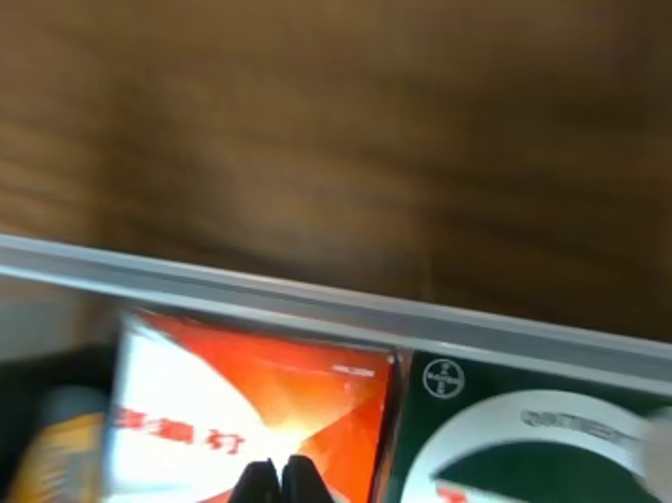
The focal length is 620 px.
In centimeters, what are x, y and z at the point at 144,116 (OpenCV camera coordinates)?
(-6.0, -4.2, 19.0)

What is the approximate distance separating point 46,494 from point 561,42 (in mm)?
173

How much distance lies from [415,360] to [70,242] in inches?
4.97

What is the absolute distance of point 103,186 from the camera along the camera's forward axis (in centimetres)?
19.1

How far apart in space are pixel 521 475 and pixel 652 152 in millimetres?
99

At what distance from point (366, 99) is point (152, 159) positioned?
0.223ft

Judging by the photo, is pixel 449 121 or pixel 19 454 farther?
pixel 449 121

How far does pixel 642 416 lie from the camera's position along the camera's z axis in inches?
4.60

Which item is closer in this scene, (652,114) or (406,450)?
(406,450)

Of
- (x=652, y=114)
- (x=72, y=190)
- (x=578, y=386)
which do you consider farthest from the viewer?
(x=72, y=190)

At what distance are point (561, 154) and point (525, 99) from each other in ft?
0.059

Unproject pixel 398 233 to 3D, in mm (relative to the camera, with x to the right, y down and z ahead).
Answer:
(17, -5, 179)

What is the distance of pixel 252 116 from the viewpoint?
0.608ft

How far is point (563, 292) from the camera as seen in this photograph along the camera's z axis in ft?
0.565

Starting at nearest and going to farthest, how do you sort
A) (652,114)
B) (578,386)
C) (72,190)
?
(578,386) < (652,114) < (72,190)

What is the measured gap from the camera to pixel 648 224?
0.559ft

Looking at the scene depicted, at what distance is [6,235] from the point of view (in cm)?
19.4

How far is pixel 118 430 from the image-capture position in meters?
0.149

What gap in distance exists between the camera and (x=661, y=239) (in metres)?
0.170

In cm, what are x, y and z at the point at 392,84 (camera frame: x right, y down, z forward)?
(1.6, -4.8, 18.0)

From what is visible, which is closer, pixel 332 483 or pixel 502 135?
pixel 332 483

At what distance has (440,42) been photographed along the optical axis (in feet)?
0.588

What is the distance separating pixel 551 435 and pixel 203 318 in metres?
0.084
